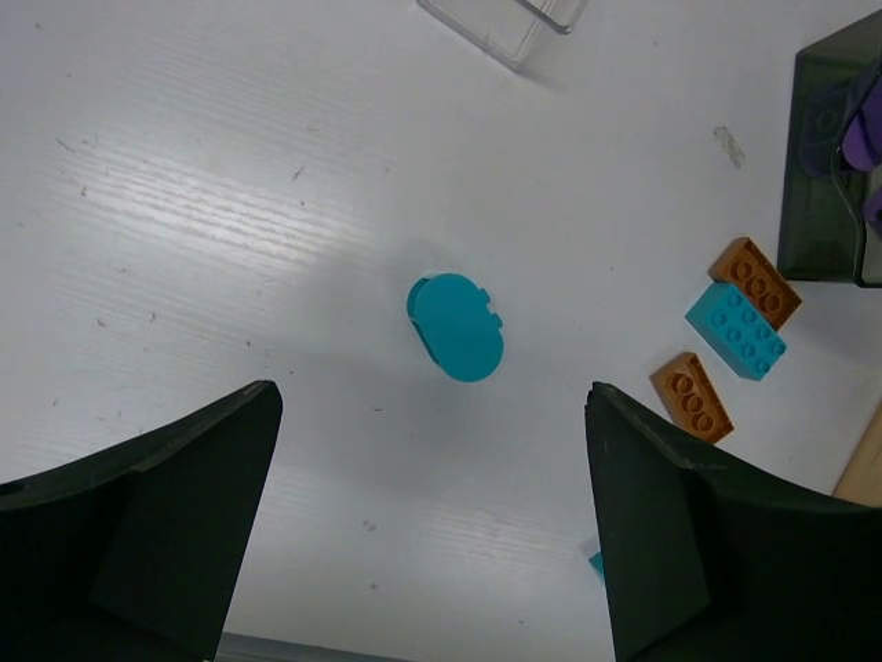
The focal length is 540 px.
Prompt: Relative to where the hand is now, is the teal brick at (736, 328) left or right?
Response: right

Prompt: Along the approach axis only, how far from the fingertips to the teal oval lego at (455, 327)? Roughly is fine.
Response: 11 centimeters

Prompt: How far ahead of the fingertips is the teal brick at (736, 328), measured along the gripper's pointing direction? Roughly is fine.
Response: 14 centimeters

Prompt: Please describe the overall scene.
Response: The view looks down on a pale, scuffed surface between two dark gripper fingers, with a rounded teal piece lying near the centre. Several toy bricks are on the right, below a dark translucent bin that holds purple pieces. Part of a clear plastic container is visible at the top.

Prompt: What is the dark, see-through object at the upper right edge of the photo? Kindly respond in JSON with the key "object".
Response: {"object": "translucent plastic bin"}

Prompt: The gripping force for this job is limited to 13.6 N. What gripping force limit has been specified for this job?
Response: 13.6 N

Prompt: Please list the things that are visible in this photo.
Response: The photo shows toy bricks, a rounded piece, a clear plastic container, a dark translucent bin with purple pieces, a wooden edge and two dark gripper fingers on a pale surface.

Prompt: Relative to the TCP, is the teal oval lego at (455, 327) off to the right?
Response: yes

